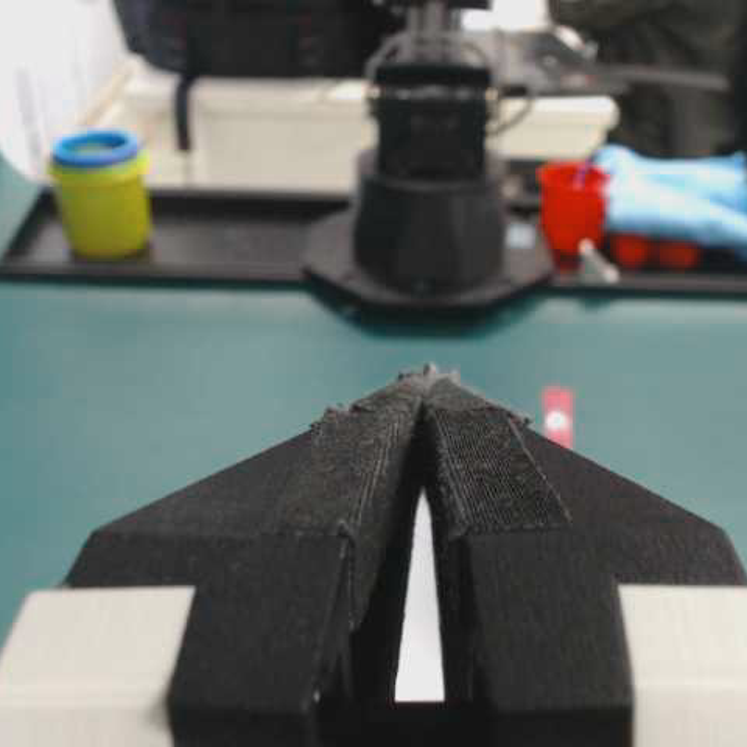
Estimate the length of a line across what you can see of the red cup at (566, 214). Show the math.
True size ≈ 5.7 cm
Opposite edges: (540, 214), (603, 214)
Apparent size = 603 - 540 = 63 px
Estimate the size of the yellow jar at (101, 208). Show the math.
True size ≈ 11.4 cm
Opposite edges: (97, 131), (104, 260)
Apparent size = √((104 - 97)² + (260 - 131)²) = 129 px
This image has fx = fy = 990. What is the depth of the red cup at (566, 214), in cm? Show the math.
Depth = focal length × true size / apparent size = 990 × 5.7 / 63 = 89.6 cm
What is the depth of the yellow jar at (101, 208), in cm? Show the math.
Depth = focal length × true size / apparent size = 990 × 11.4 / 129 = 87.5 cm
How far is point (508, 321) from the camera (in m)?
0.772
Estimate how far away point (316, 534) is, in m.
0.065
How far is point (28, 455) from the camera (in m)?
0.617
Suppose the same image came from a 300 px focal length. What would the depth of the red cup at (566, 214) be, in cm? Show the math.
Depth = focal length × true size / apparent size = 300 × 5.7 / 63 = 27.1 cm
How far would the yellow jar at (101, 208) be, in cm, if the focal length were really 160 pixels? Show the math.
Depth = focal length × true size / apparent size = 160 × 11.4 / 129 = 14.1 cm
